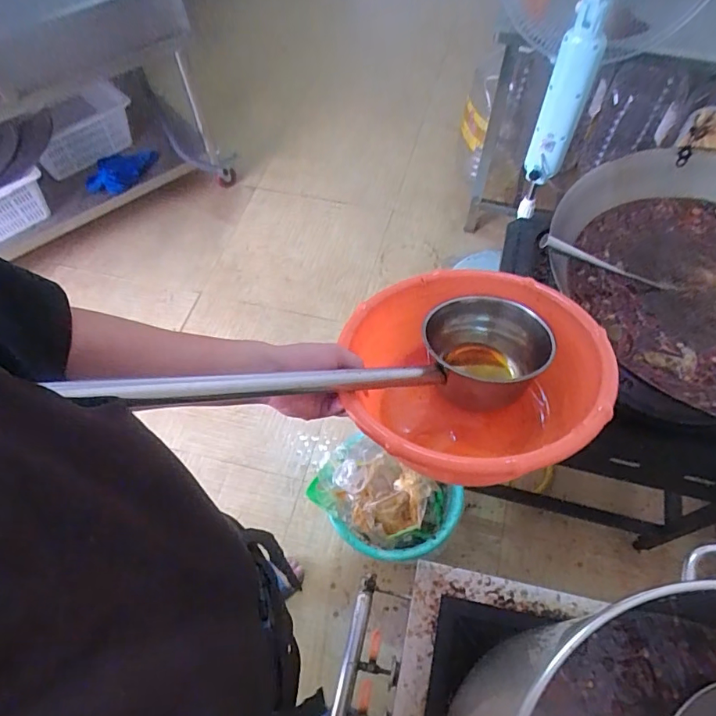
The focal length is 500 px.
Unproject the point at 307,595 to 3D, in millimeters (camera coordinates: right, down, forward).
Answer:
(-134, 630, 1293)

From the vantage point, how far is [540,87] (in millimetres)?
1021

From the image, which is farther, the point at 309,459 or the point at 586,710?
the point at 309,459

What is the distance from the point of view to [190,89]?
4.052ft

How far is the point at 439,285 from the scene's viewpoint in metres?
0.616

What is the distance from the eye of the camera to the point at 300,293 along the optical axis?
1611 millimetres

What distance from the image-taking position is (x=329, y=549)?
1.352 metres

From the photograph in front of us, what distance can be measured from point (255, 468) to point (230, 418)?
0.169m

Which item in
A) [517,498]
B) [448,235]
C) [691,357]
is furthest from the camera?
[448,235]

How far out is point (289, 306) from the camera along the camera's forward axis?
164.2cm

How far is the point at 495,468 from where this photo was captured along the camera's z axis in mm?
449

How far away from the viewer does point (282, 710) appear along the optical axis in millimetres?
388

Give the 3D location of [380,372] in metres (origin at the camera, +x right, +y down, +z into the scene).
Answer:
(0.024, 0.016, 0.538)

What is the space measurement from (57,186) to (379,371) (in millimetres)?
1365

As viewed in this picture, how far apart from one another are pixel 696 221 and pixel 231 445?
124.4 cm

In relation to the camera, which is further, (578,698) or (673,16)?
(673,16)

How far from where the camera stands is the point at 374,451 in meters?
1.089

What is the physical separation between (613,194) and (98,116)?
44.09 inches

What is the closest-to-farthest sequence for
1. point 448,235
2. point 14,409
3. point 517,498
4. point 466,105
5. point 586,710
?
point 14,409 < point 586,710 < point 466,105 < point 517,498 < point 448,235

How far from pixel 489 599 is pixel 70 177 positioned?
151.4 cm

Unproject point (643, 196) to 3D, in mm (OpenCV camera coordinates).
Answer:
(451, -253, 793)

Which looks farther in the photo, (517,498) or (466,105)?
(517,498)

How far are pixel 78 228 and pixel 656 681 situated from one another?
5.925 ft
